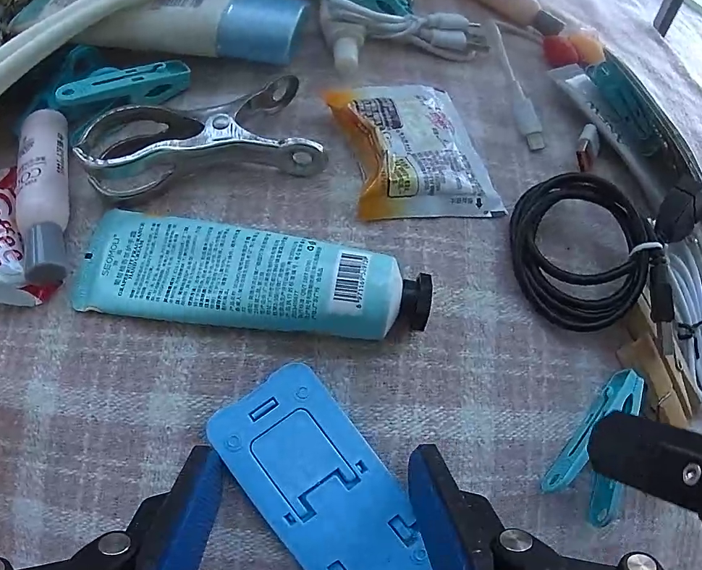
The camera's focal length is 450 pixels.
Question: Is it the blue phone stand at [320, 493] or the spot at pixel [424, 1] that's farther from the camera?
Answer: the spot at pixel [424, 1]

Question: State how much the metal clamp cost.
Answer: Can't tell from the photo.

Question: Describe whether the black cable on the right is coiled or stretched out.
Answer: The black cable is coiled into a loop.

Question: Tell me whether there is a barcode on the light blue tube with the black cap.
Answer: Yes, there is.

